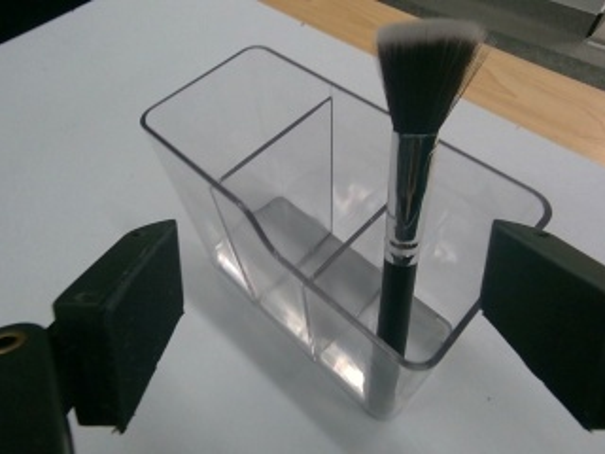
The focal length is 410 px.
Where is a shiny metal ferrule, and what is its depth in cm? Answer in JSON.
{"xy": [413, 146], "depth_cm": 12.0}
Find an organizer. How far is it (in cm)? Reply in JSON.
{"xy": [311, 199], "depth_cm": 20.3}
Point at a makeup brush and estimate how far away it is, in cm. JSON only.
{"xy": [430, 50], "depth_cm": 10.3}
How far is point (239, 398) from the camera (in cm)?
18.9
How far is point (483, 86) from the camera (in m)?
0.329
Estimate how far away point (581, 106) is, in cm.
30.6
